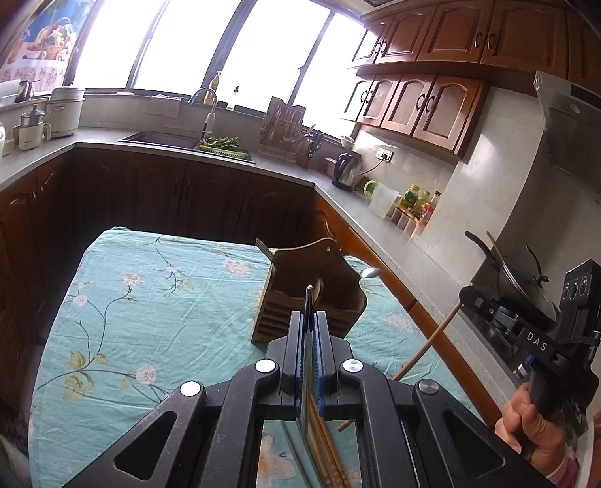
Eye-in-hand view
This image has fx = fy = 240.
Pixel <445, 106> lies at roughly 0.972 metres from the camera.
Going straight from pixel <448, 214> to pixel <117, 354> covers 1.256 metres.
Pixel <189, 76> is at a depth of 1.359 metres.
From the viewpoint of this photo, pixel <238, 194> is 1.306 metres away.
